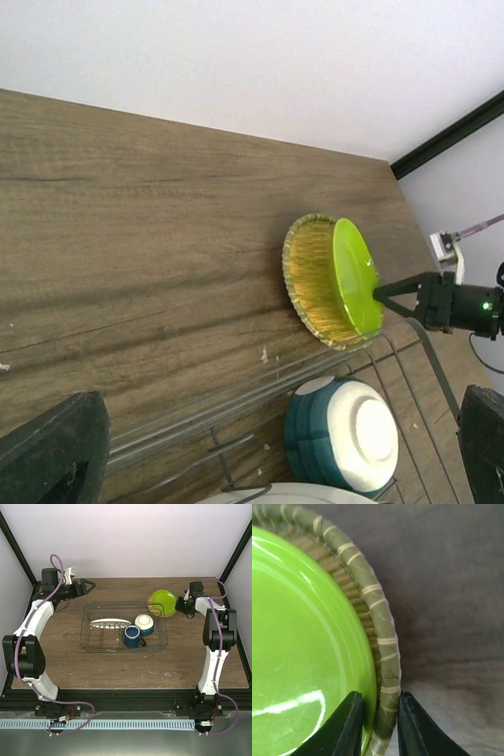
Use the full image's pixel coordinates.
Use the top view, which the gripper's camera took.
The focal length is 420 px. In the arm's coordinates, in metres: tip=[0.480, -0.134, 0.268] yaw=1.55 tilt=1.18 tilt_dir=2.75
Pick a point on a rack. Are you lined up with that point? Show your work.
Rack: at (223, 457)
Spot straight below the gripper: (13, 502)
Offset right in the picture ≈ 0.144 m
Offset up in the picture ≈ 0.041 m
Picture right, in the arm's axes = (cos(yaw), sin(yaw)) = (cos(1.55), sin(1.55)) = (0.021, 1.000)
Picture up, in the arm's axes = (-sin(yaw), cos(yaw)) = (-1.000, 0.021)
Move = offset right · picture right + offset up · picture up = 0.144 · (0.021, 1.000) + 0.041 · (-1.000, 0.021) = (-0.038, 0.145) m
New position = tip + move = (0.480, -0.134) + (-0.038, 0.145) = (0.442, 0.011) m
Length of the move = √((-0.038)² + 0.145²) = 0.150 m
Lined up (within 0.02 m)? 0.150 ≥ 0.02, so no
